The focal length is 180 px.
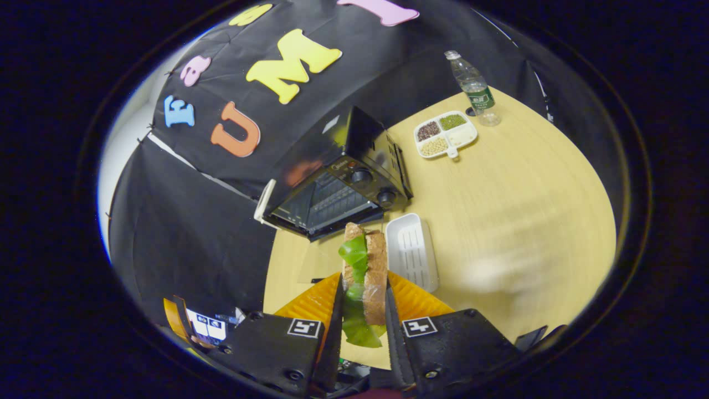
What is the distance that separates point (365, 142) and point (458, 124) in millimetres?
275

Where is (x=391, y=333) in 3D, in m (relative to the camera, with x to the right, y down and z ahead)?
(0.018, 0.076, 0.068)

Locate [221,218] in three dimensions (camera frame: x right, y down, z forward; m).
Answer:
(-0.895, 0.111, 0.936)

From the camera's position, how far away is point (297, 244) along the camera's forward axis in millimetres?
696

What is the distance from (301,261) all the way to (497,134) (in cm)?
76.7

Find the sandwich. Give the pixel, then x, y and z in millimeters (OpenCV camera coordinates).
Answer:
[366,272], at (7, 55, 118)

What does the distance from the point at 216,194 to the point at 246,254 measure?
529 millimetres

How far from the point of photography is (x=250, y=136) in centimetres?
71.2

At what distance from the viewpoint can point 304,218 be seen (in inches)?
20.97

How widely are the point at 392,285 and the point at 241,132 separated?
3.116 ft

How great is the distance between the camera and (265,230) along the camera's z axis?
1114 mm

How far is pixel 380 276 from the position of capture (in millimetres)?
115

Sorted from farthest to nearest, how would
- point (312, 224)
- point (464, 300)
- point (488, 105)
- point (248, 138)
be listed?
1. point (248, 138)
2. point (312, 224)
3. point (488, 105)
4. point (464, 300)

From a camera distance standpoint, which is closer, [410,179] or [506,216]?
[506,216]

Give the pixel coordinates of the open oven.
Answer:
(332, 193)

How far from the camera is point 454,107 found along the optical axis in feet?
1.469

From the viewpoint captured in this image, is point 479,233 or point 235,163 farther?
point 235,163

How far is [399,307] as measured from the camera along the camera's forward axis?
0.086 meters

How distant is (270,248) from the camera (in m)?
1.218
